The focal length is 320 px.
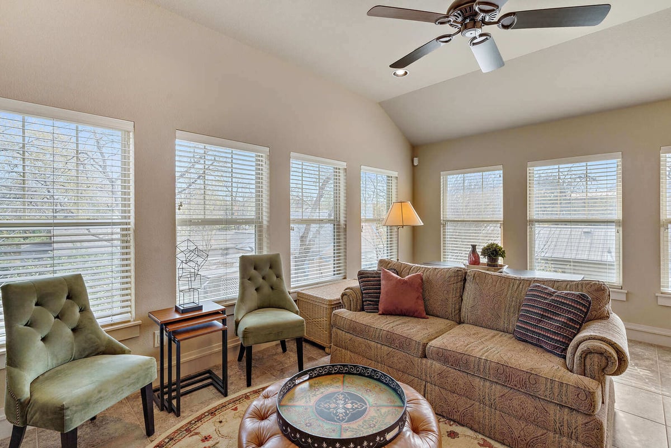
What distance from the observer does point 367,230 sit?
4.74m

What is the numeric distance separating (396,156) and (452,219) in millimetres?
1348

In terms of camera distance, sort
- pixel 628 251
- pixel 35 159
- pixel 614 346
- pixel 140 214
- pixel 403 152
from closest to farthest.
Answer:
pixel 614 346 → pixel 35 159 → pixel 140 214 → pixel 628 251 → pixel 403 152

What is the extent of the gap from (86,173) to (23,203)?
408 mm

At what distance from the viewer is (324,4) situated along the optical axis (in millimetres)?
2557

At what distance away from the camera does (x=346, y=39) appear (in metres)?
3.07

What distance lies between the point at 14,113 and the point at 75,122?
0.31 meters

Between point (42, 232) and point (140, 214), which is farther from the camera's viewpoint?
point (140, 214)

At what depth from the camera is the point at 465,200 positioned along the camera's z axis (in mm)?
4961

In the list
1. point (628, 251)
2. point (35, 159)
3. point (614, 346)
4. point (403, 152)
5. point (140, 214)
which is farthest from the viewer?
point (403, 152)

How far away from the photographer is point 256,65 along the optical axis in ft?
10.9

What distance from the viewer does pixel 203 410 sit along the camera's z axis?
2318 millimetres

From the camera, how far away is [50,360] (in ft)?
6.16

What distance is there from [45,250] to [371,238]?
3.63 m

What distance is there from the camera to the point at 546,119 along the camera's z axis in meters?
4.14

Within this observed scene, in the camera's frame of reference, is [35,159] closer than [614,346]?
No

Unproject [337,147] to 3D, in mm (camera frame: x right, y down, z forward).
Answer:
(26, -1010, 4203)

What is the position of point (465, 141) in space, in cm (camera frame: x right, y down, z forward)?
(200, -127, 493)

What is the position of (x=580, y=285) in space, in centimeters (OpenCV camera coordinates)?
(178, 45, 233)

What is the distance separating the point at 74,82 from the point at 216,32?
1.29m

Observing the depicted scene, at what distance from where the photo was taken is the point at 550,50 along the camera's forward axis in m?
3.21

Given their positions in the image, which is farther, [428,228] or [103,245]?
[428,228]

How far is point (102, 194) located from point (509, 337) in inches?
127
